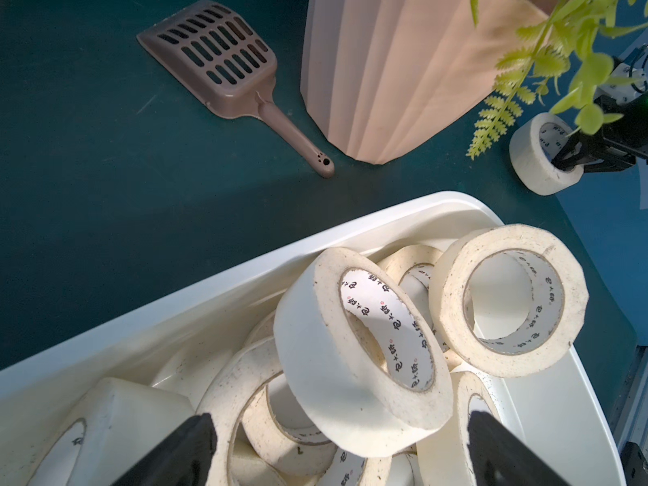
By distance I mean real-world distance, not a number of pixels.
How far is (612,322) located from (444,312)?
0.459 m

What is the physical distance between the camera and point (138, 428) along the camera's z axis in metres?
0.123

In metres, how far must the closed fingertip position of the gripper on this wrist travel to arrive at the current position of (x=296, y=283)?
0.066

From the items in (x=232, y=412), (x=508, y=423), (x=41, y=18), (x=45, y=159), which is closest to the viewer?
(x=232, y=412)

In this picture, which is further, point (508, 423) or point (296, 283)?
point (508, 423)

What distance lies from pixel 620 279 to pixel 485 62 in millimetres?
512

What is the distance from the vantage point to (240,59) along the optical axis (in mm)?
252

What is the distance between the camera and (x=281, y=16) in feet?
1.038

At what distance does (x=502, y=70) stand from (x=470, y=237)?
0.351 ft

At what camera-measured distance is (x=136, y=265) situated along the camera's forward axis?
0.671ft

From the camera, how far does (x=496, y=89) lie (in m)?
0.170

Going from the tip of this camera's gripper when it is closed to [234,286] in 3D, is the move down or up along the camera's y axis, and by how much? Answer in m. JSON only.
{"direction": "up", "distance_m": 0.033}

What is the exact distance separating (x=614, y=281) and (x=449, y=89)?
1.676 ft

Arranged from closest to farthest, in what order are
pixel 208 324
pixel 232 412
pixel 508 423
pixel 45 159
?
pixel 232 412 < pixel 208 324 < pixel 45 159 < pixel 508 423

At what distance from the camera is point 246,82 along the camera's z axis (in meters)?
0.249

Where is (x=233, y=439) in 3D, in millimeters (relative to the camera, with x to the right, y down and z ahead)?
(-44, 90, 133)

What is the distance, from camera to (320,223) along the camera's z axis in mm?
267

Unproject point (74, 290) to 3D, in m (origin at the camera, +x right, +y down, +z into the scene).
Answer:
(-0.161, 0.029, 0.189)

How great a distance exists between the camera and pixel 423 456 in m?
0.190

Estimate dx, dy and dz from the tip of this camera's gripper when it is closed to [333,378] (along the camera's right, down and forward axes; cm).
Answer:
(-0.3, 0.1, 2.2)

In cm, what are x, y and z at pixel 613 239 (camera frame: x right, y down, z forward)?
(48.0, -0.5, 41.5)

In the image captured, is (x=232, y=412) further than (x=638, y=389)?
No

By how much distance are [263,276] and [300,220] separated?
11.1cm

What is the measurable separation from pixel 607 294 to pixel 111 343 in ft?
2.204

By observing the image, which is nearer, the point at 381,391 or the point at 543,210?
the point at 381,391

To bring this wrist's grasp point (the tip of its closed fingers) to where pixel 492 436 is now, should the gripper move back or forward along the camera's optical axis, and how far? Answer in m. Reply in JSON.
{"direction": "back", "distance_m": 0.024}

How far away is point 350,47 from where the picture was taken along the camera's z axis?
19.8 cm
